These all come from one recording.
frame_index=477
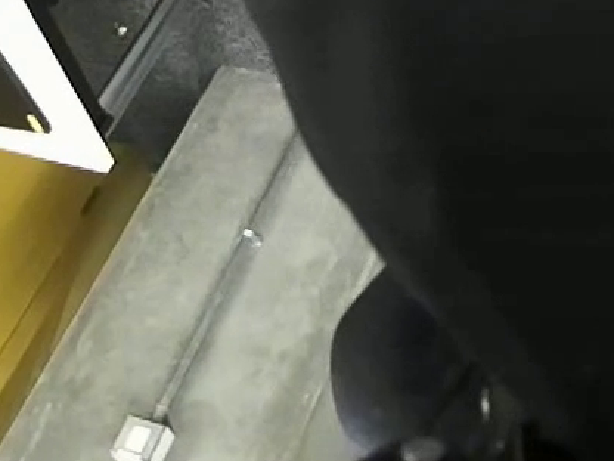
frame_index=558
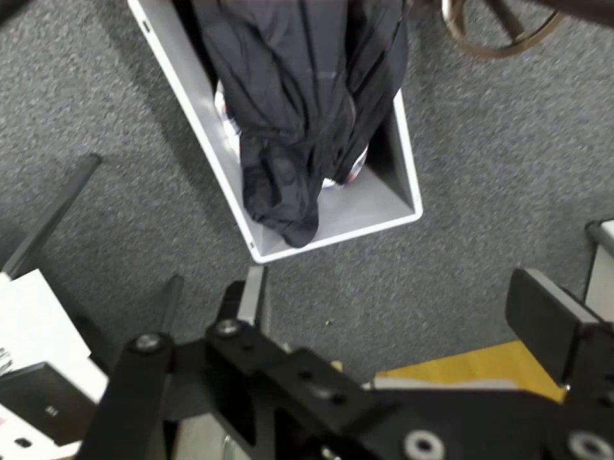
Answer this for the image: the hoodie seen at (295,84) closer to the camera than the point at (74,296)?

yes

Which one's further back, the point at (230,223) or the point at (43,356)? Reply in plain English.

The point at (230,223) is further away.

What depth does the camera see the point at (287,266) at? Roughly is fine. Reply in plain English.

About 201 cm.

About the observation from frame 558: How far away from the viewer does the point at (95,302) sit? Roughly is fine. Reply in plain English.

Somewhere near 206 cm.

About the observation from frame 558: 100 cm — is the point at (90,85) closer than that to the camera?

no

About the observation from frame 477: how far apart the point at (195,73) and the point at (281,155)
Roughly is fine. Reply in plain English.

Best guess: 44 cm.

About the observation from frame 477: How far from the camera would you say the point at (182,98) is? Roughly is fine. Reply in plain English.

Roughly 280 cm.

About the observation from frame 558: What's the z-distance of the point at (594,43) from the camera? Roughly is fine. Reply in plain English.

The camera is 150 cm from the point at (594,43).

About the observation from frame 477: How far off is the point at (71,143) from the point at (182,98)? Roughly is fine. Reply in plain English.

About 115 cm apart.

